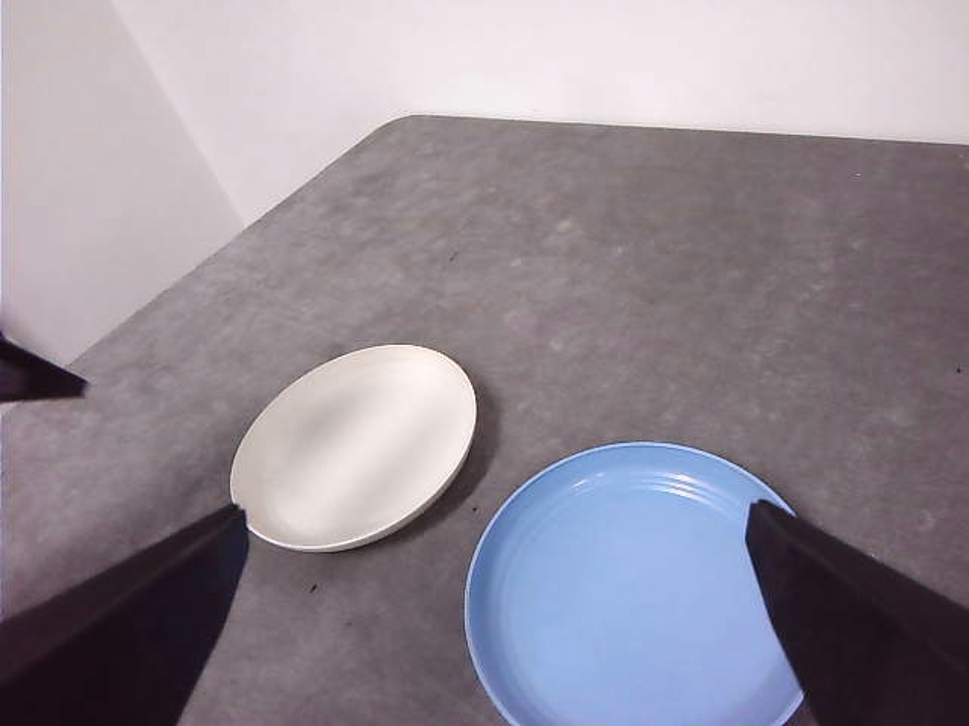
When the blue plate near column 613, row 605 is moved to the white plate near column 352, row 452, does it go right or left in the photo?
left
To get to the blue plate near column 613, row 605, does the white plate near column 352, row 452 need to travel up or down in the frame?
down
